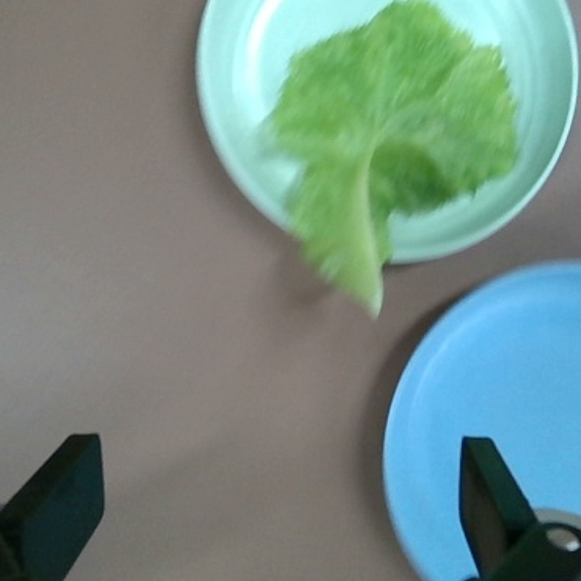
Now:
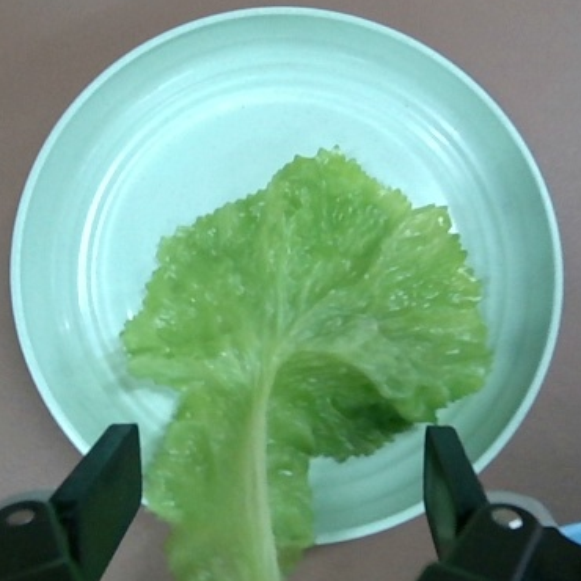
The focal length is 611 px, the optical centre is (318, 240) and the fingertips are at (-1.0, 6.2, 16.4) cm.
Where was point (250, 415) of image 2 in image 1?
[355, 178]
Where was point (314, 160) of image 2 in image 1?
[406, 4]
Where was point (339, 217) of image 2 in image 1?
[420, 49]
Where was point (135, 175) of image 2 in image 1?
[275, 4]
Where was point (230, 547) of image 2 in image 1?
[346, 248]
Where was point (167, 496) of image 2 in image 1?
[303, 221]
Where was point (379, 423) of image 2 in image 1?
[435, 193]
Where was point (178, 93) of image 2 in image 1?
out of view
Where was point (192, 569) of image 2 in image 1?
[322, 258]
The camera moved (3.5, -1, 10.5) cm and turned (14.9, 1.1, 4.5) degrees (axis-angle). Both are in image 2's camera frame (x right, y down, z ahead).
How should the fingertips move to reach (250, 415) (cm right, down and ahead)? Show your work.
Same point in image 1: (355, 178)
Lens distortion: small
Corrected for the turn = (355, 178) rotated by (-14.9, -1.1, -4.5) degrees = (345, 335)
Disparity in x = 345 - 250 = 95 px
Pixels from centre = 345 - 318 = 27 px
Depth = (focal length * move right - pixels from centre * move ahead) / disparity = (611 * 3.5 - 27 * 10.5) / 95 = (2138.5 - 283.5) / 95 = 1855 / 95 = 19.5 cm
Right of the camera = (x - centre x) * depth / focal length = (250 - 318) * 19.5 / 611 = -2.2 cm
Down from the camera = (y - centre y) * depth / focal length = (415 - 240) * 19.5 / 611 = 5.6 cm
From the fingertips = (right, down, depth) - fingertips = (-2.2, 5.6, 19.5) - (-1.0, 6.2, 16.4) = (-1.2, -0.6, 3.1) cm
Is that point where the fingertips would close? no
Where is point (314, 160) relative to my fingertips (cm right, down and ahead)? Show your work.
Same point in image 1: (406, 4)
Lens distortion: small
Corrected for the turn = (406, 4) rotated by (-14.9, -1.1, -4.5) degrees = (377, 168)
Disparity in x = 377 - 314 = 63 px
Pixels from centre = 377 - 318 = 59 px
Depth = (focal length * move right - pixels from centre * move ahead) / disparity = (611 * 3.5 - 59 * 10.5) / 63 = (2138.5 - 619.5) / 63 = 1519 / 63 = 24.1 cm
Right of the camera = (x - centre x) * depth / focal length = (314 - 318) * 24.1 / 611 = -0.2 cm
Down from the camera = (y - centre y) * depth / focal length = (160 - 240) * 24.1 / 611 = -3.2 cm
From the fingertips = (right, down, depth) - fingertips = (-0.2, -3.2, 24.1) - (-1.0, 6.2, 16.4) = (0.8, -9.4, 7.7) cm
Is that point where the fingertips would close? no
